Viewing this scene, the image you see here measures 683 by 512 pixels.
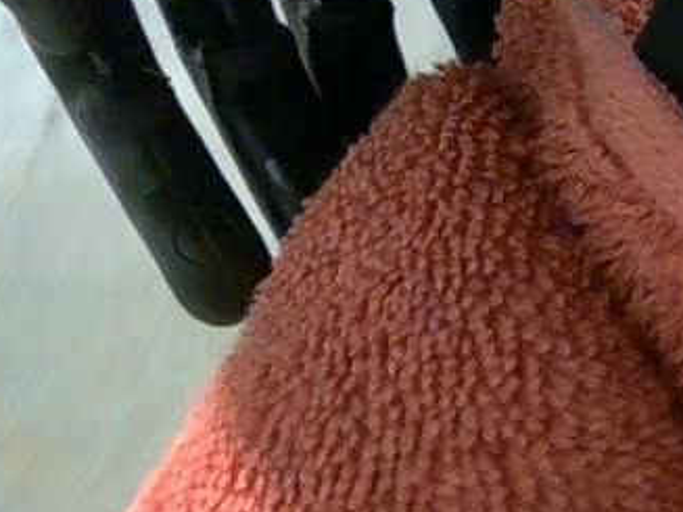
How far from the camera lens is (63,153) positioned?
63.3 cm

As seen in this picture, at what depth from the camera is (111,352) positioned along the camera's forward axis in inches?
22.56

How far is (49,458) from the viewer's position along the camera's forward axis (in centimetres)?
55.1

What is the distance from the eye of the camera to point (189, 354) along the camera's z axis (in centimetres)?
56.7

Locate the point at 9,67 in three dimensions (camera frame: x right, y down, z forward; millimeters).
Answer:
(-249, -142, 665)

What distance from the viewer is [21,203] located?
0.621 meters

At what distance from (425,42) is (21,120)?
1.003ft

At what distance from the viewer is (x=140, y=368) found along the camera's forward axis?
566 mm

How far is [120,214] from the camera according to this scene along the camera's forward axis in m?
0.610

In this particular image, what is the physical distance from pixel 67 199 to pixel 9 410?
0.154 meters

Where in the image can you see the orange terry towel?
[564, 492]

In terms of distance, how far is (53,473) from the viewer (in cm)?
54.7

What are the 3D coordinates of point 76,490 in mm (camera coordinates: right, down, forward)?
(-170, 151, 542)
